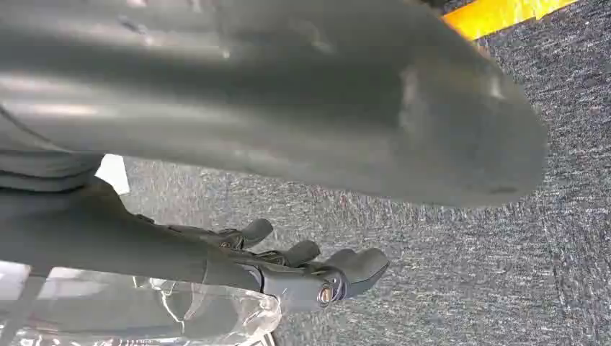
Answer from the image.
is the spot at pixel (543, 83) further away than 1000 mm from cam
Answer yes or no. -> No.
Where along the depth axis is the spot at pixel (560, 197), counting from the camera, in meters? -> 0.504
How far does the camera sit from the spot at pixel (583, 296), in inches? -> 19.9
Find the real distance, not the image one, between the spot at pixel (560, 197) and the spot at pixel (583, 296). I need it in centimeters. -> 16.7
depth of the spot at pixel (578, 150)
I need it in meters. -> 0.480
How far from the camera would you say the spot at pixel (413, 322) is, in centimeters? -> 70.1
